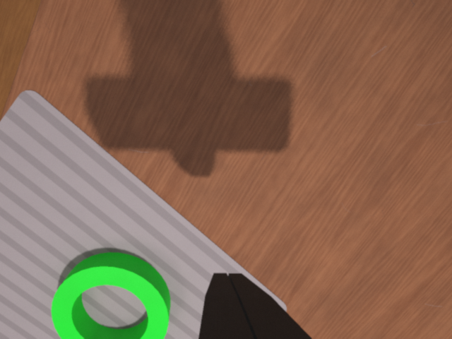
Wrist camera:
In the gripper frame, what is the left/right and up/down move toward the spot at (203, 116)? Report lengths in meters. Answer in a sentence.
Answer:
That's 0.008 meters left and 0.098 meters up.
In the gripper frame, what is the left/right and up/down move toward the spot at (134, 306)? Report lengths in meters. Answer in a sentence.
Answer:
That's 0.080 meters left and 0.101 meters down.
In the gripper frame, what is the left/right and up/down move toward the spot at (316, 83)? Report lengths in meters. Answer in a sentence.
Answer:
That's 0.088 meters right and 0.125 meters up.
How much does the wrist need to advance for the fingertips to be even with the roll of tape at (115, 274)? Report lengths in meters. Tell me briefly.
Answer:
Something like 0.099 meters.
left/right distance from the fingertips to the roll of tape
Report lengths in meters. Reply in plain English.
Answer:
0.090 meters left to line up with the roll of tape.
